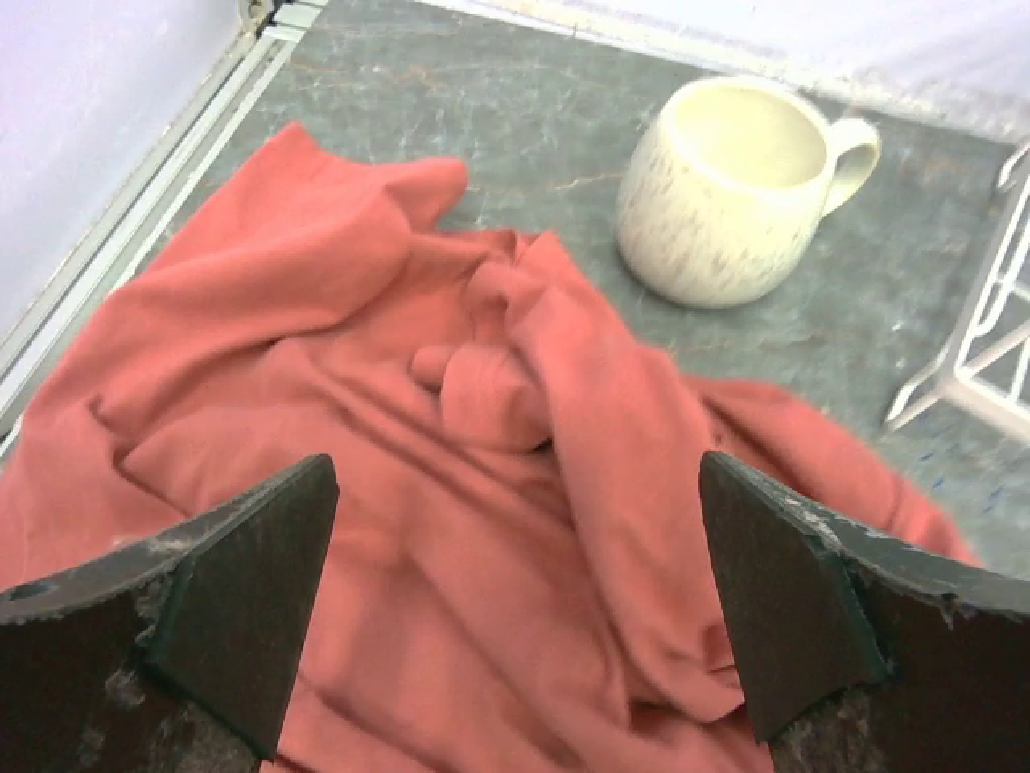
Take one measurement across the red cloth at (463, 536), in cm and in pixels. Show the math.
Real size ≈ 30.4 cm
Edge pixels: (115, 293), (749, 736)
Apparent size = sqrt((749 - 115)^2 + (736 - 293)^2) = 773 px
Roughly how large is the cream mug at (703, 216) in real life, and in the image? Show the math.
Real size ≈ 11.1 cm
Edge pixels: (647, 285), (802, 98)
Apparent size = sqrt((802 - 647)^2 + (285 - 98)^2) = 243 px
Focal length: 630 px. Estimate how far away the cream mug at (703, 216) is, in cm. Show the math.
Depth = focal length * real size / apparent size = 630 * 11.1 / 243 = 28.8 cm
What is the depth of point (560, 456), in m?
0.208
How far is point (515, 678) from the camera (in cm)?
19.4
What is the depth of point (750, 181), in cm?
32.5
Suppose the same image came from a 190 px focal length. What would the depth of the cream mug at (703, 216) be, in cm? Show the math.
Depth = focal length * real size / apparent size = 190 * 11.1 / 243 = 8.7 cm
